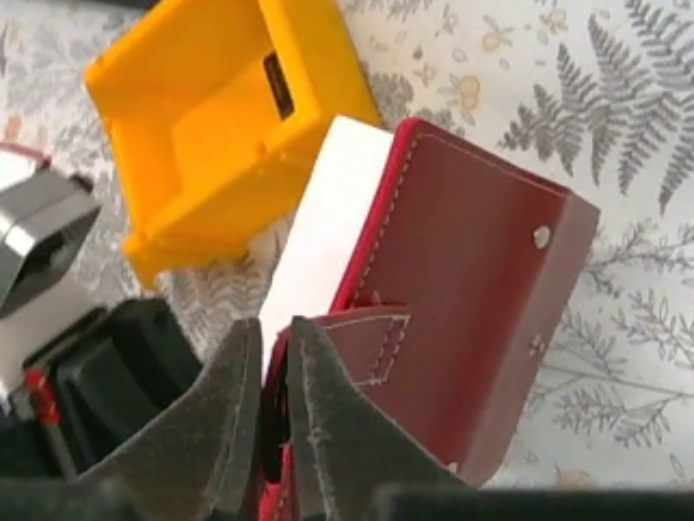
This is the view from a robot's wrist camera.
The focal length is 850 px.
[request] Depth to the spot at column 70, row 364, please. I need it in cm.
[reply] 27.6
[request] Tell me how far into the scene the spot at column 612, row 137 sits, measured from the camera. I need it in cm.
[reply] 37.7
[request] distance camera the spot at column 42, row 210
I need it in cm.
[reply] 27.1
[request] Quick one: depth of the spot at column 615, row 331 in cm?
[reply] 36.9
